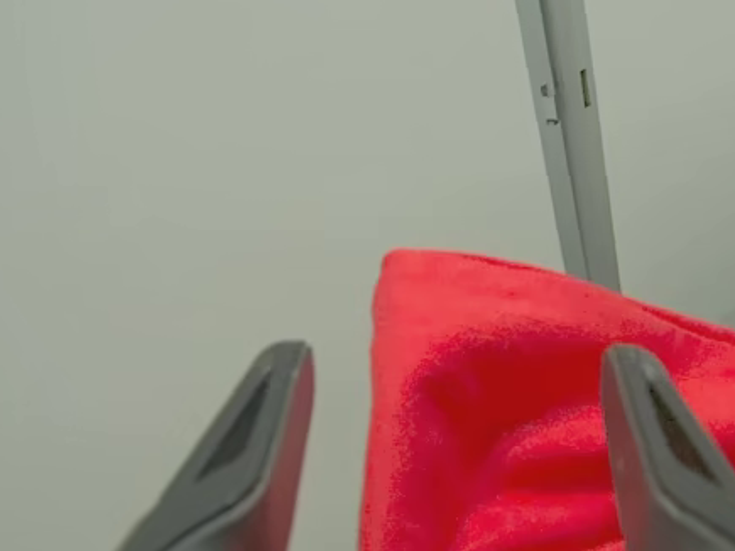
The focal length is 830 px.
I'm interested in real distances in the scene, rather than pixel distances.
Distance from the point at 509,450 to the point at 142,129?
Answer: 47.3 cm
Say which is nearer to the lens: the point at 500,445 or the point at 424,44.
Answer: the point at 500,445
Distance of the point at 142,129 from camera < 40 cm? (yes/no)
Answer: no
